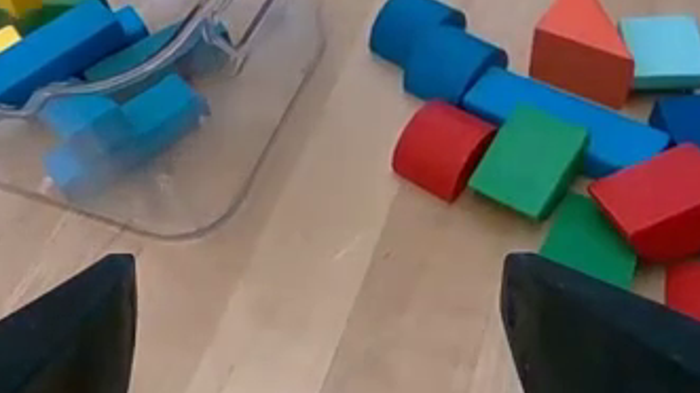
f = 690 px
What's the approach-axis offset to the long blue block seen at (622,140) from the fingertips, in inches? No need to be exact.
6 in.

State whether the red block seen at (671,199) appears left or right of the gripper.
Right.

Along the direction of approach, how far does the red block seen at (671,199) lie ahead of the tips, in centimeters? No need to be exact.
12 cm.

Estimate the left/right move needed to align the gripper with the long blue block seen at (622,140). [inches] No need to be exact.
Right 5 in.

